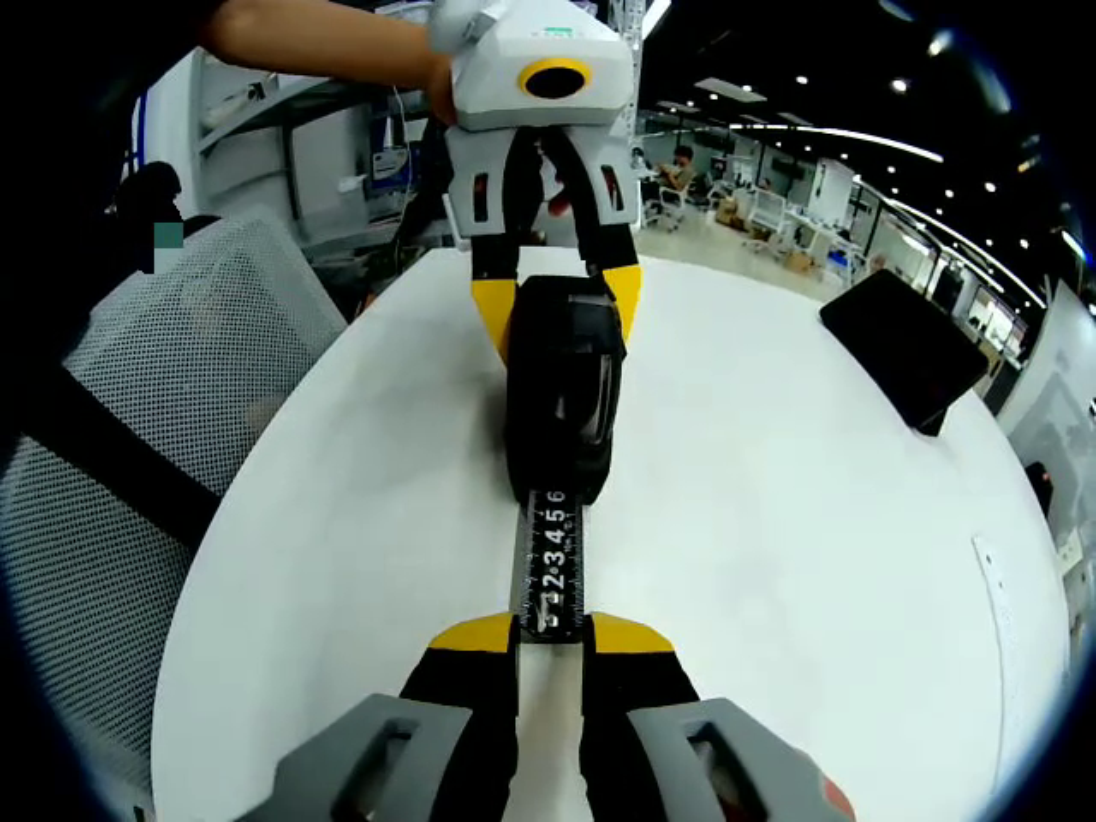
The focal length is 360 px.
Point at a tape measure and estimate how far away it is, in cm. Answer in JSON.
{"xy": [550, 617], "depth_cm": 12.0}
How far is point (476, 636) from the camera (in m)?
0.087
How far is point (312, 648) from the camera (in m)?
0.109
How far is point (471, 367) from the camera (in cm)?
24.7
